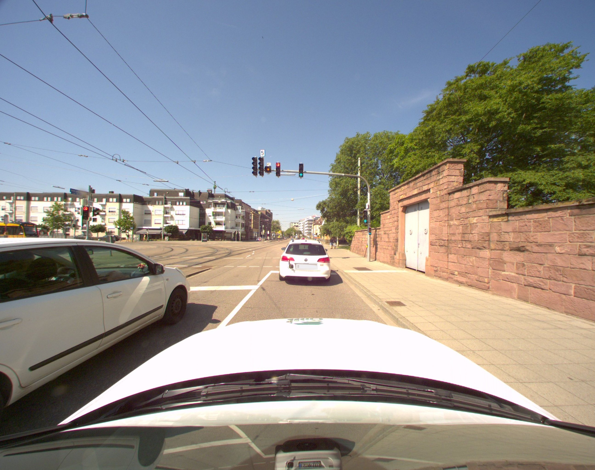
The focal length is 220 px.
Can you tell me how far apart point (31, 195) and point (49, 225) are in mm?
20729

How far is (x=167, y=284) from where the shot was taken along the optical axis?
3.72 metres

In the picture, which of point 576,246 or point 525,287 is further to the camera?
point 525,287

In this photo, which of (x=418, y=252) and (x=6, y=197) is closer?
(x=418, y=252)

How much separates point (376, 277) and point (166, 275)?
6.49 m

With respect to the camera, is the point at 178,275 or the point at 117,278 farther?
the point at 178,275

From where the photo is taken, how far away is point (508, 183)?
1061 cm

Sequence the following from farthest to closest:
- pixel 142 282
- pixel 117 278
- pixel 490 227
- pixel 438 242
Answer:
pixel 438 242 > pixel 490 227 > pixel 142 282 > pixel 117 278

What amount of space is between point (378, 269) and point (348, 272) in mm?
1888

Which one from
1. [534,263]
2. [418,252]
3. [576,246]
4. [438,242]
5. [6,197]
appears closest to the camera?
[576,246]

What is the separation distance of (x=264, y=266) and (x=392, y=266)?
639 centimetres

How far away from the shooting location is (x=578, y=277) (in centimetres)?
375

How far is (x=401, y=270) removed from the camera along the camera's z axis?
31.9ft

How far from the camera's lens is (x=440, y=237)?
737 cm

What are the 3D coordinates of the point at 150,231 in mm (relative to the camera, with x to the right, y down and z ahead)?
(-41692, -489, 61575)

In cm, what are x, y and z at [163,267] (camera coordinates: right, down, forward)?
(-218, 52, 352)

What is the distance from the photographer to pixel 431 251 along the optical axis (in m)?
7.90

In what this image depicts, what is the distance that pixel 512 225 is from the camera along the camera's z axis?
4936 mm

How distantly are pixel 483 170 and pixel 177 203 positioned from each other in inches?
2756

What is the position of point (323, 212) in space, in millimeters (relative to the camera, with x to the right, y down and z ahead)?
(2783, -2596, 28253)

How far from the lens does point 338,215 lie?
93.3 ft

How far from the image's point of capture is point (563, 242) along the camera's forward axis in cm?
398

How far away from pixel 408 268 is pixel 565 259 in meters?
6.45
